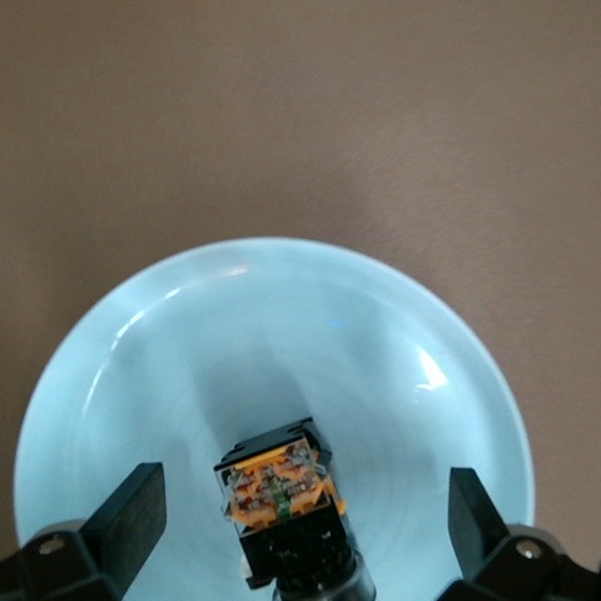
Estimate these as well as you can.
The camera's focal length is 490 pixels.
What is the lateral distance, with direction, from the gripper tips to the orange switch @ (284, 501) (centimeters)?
left by 0.8

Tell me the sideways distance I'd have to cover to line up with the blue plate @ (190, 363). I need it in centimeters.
left by 4.7

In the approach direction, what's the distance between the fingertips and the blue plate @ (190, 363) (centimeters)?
2.4

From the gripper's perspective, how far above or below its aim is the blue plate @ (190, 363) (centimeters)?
up by 3.4

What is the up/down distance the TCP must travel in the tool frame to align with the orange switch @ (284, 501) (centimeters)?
down by 0.2

